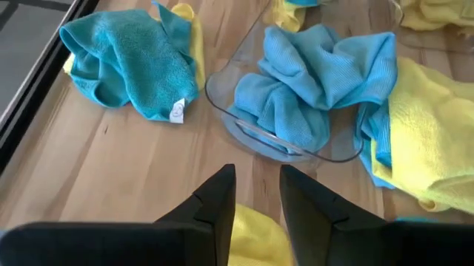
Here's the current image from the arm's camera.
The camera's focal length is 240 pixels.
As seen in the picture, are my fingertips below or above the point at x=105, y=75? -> The fingertips appear below the point at x=105, y=75 in the picture.
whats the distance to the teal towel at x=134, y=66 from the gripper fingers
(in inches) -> Around 12 in to the teal towel at x=134, y=66.
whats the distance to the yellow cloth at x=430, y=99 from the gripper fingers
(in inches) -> Around 12 in to the yellow cloth at x=430, y=99.
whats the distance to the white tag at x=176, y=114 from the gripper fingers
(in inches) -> Around 10 in to the white tag at x=176, y=114.
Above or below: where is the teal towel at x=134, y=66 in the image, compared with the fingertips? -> The teal towel at x=134, y=66 appears above the fingertips in the image.
